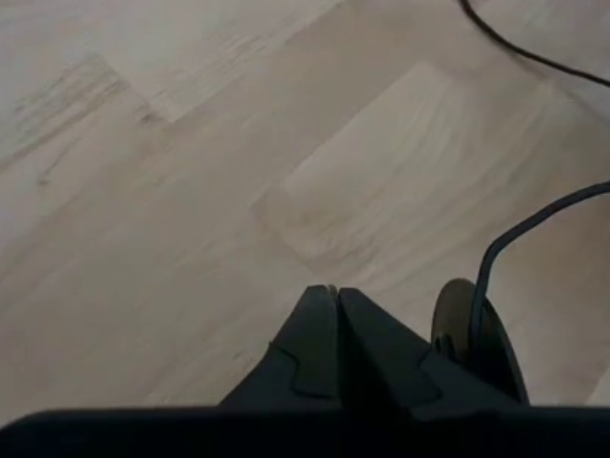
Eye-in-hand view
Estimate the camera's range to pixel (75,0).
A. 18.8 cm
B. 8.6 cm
A
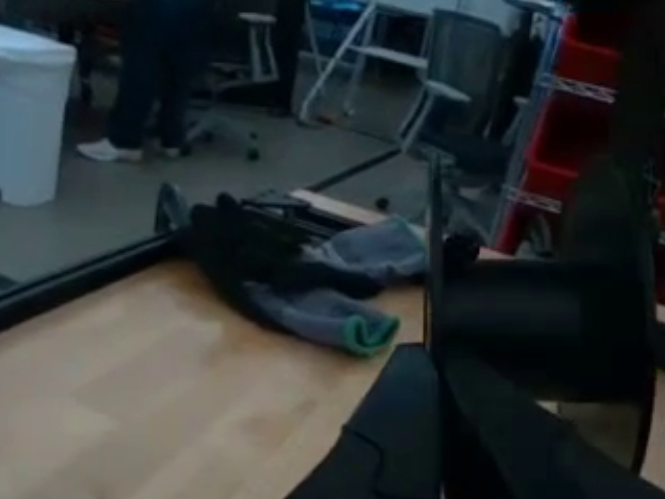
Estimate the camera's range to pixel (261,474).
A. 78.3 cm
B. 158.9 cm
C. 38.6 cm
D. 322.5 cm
C
